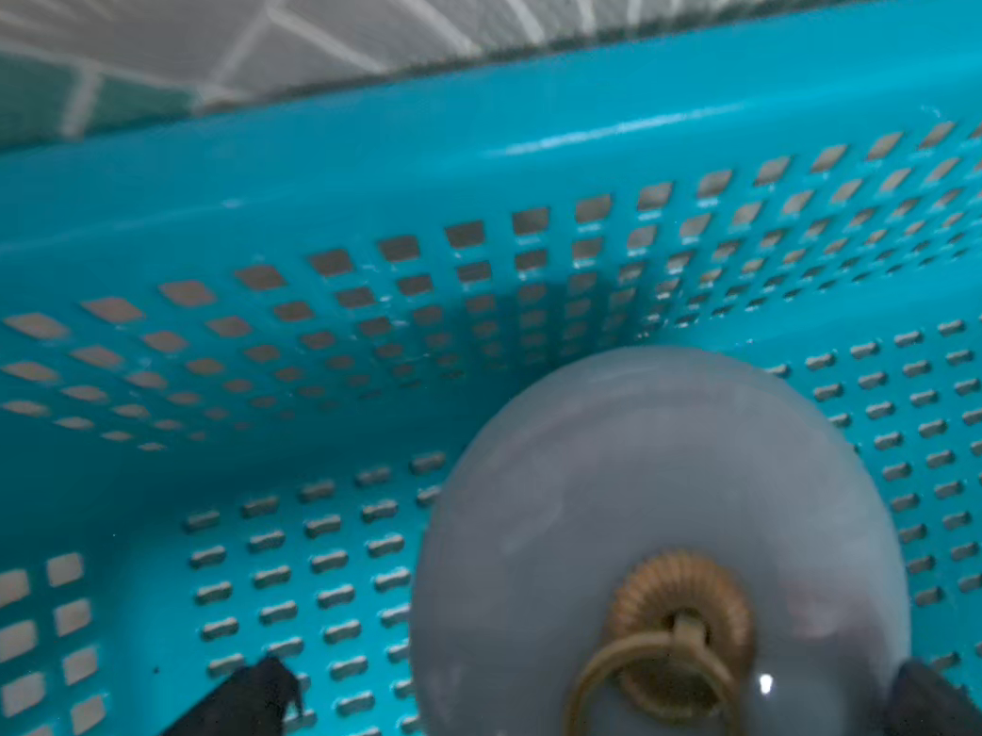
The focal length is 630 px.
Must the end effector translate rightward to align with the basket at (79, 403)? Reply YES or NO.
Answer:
NO
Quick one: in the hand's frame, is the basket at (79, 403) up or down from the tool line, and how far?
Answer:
2.5 centimetres up
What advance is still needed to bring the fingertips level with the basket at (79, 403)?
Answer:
3.7 centimetres
